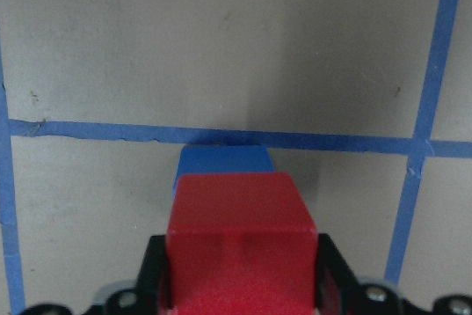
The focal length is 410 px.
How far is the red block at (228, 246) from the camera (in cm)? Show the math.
True size ≈ 5.0 cm
Opposite edges: (166, 246), (316, 246)
Size in pixels = 316 - 166 = 150 px
Depth = focal length × true size / size in pixels = 410 × 5.0 / 150 = 13.7 cm
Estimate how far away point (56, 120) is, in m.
0.229
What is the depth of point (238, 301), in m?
0.140
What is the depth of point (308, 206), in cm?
24.3
